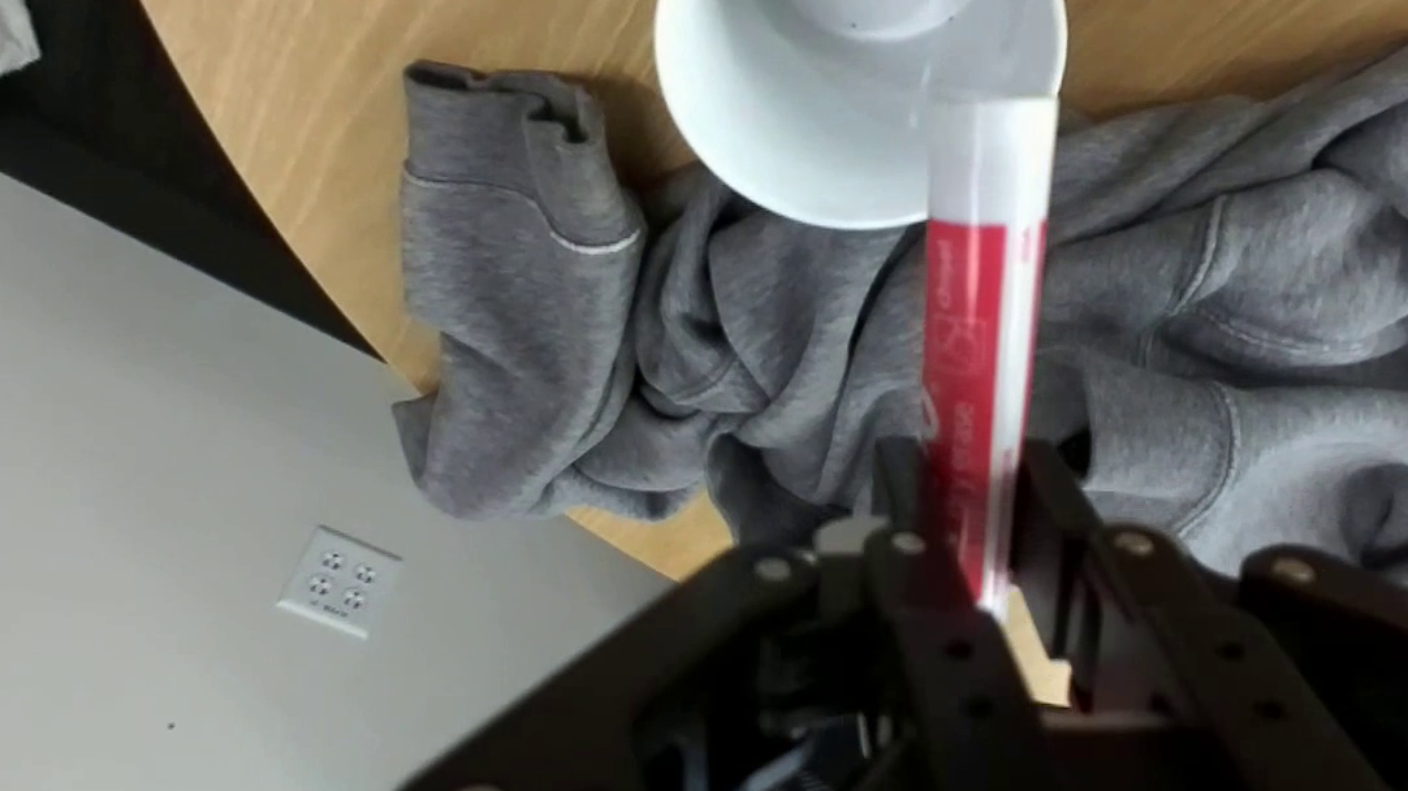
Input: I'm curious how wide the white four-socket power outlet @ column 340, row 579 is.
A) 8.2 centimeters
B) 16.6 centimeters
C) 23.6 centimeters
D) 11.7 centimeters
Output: D) 11.7 centimeters
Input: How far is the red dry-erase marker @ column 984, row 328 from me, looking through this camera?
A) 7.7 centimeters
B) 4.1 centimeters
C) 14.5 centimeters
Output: C) 14.5 centimeters
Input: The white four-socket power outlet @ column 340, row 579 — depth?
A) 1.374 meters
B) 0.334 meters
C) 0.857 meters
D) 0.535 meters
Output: A) 1.374 meters
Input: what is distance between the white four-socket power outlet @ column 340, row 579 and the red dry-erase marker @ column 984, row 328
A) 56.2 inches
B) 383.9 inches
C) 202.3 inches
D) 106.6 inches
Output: A) 56.2 inches
